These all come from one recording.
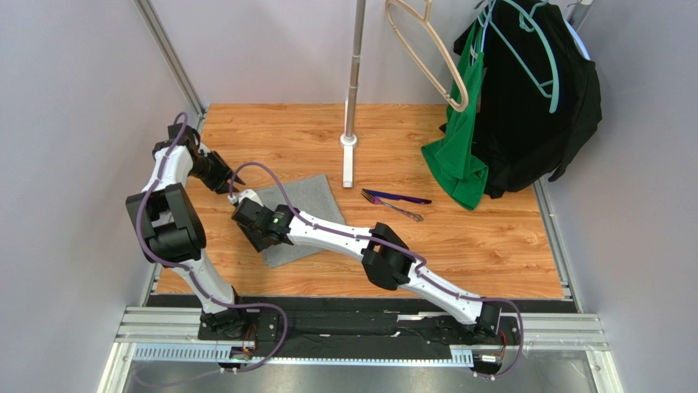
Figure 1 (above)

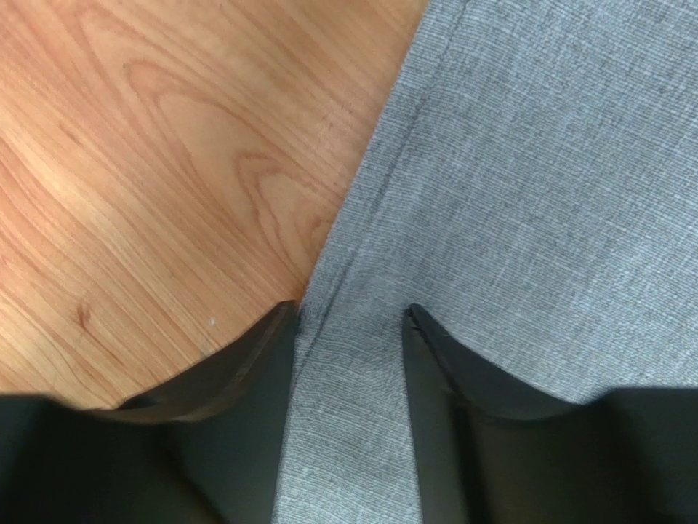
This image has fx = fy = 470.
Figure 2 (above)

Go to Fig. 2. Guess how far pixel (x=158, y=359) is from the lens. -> 16.4 cm
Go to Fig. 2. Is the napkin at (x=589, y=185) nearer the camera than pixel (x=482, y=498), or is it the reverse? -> pixel (x=482, y=498)
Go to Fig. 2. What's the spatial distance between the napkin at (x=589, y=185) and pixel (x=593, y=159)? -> 0.8 cm
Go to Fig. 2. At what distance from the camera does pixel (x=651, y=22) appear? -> 12.7 cm
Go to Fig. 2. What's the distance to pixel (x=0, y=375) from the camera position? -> 17.0 cm
